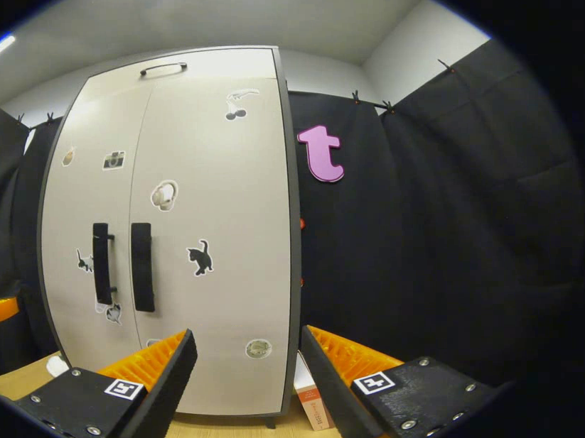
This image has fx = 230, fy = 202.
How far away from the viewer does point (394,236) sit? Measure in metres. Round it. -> 0.99
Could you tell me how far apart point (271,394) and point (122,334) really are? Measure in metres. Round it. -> 0.34
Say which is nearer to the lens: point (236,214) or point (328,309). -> point (236,214)
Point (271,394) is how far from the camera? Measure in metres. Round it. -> 0.34
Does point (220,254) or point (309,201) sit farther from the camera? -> point (309,201)
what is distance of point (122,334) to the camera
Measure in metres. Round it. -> 0.29
